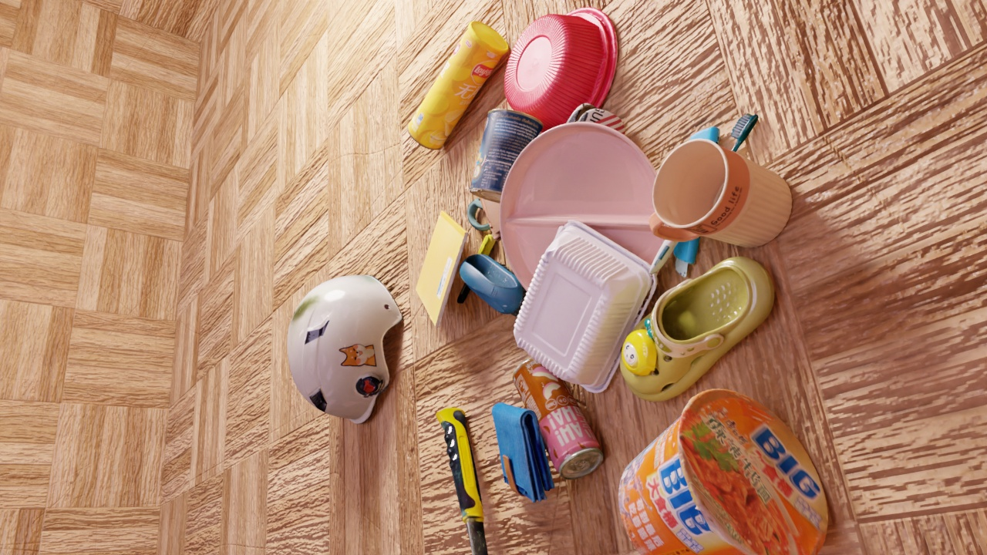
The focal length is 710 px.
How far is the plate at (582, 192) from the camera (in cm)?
82.7
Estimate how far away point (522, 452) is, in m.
0.835
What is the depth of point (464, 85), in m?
1.116
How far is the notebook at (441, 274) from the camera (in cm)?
109.7
